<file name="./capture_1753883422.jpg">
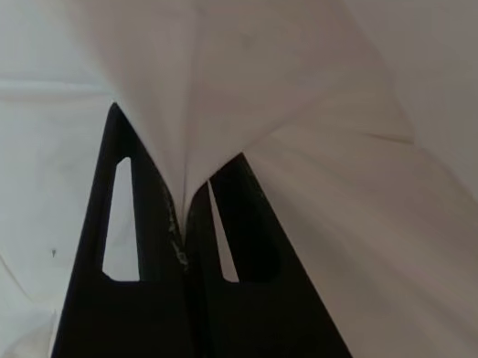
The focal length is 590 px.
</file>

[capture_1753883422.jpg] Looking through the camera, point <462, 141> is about 59.3 centimetres away.
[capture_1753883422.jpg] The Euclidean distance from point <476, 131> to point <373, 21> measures 14.6 centimetres.
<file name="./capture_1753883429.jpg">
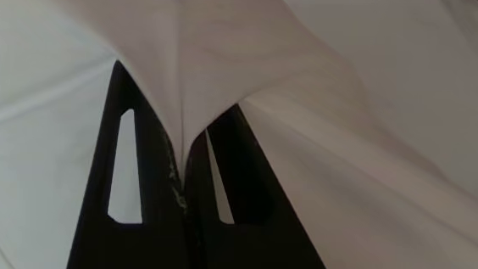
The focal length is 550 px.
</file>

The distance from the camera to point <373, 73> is 68.2 centimetres.
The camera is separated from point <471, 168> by 64.3 centimetres.
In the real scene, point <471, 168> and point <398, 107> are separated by 9.5 centimetres, point to point.
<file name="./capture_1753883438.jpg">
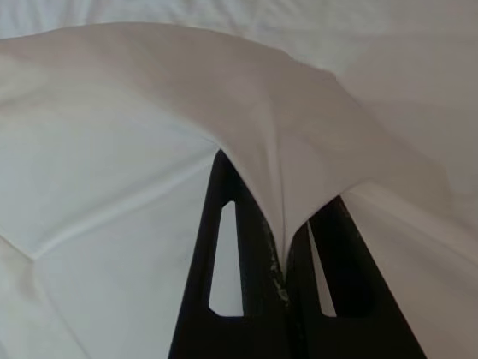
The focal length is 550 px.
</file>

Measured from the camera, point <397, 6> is 77.0 centimetres away.
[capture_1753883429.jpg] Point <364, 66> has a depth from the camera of 68.7 centimetres.
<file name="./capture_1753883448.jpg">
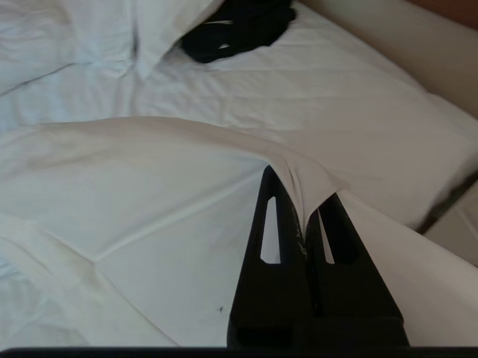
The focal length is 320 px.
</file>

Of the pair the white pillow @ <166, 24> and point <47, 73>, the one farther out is point <47, 73>.
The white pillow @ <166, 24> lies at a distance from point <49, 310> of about 72.6 centimetres.
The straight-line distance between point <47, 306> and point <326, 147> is 67.7 centimetres.
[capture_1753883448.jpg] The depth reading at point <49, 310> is 67.5 centimetres.
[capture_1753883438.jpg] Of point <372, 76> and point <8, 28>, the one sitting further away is point <8, 28>.
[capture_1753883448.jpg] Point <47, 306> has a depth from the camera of 68.0 centimetres.
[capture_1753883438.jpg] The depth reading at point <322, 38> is 77.7 centimetres.
